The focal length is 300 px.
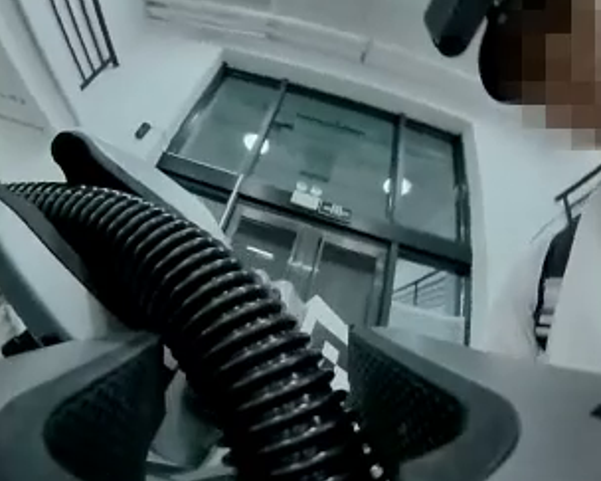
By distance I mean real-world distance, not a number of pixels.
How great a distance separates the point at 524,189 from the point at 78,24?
18.145 ft

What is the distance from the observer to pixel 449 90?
3.67 m

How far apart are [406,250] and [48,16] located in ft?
13.61

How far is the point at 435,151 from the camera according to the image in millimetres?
3810

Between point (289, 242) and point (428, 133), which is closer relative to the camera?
point (289, 242)

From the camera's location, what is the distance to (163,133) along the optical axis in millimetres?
2781

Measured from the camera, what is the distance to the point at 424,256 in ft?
10.13

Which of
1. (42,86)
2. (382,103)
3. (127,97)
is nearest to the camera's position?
(42,86)

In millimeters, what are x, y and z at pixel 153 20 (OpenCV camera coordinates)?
(-2106, -3151, 3265)

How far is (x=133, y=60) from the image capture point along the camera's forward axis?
303.3cm

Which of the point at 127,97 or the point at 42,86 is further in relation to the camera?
the point at 127,97

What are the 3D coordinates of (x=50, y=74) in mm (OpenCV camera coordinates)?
(-2356, -1495, 1951)

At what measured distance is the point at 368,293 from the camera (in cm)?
286.3

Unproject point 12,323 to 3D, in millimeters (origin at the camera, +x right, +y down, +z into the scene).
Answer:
(-2051, 717, 1625)

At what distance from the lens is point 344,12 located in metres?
3.25

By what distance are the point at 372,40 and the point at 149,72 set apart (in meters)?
2.92

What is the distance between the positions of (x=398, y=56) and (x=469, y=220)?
2.23 m

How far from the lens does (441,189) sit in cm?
360.4

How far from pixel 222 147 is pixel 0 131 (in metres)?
2.80

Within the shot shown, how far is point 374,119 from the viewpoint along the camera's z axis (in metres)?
3.85

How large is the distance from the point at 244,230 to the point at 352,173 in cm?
148.2

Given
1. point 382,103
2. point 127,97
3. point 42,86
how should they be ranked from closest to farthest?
point 42,86 → point 127,97 → point 382,103

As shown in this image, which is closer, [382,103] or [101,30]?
[101,30]
